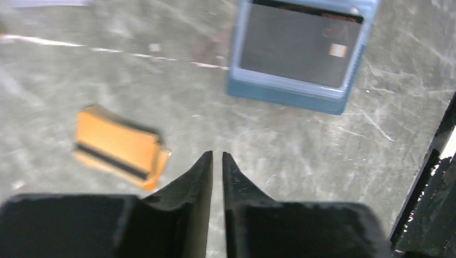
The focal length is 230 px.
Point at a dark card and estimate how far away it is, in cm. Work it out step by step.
Position in the image: (299, 40)
Opposite edges: (246, 31), (352, 53)
Apparent size = sqrt((352 - 246)^2 + (53 - 31)^2) = 108 px
Physical size ≈ 8.3 cm
Distance = focal length * physical size / apparent size = 230 * 8.3 / 108 = 17.7 cm
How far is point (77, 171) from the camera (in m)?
0.273
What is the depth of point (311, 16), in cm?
17.4
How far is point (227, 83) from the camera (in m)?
0.211
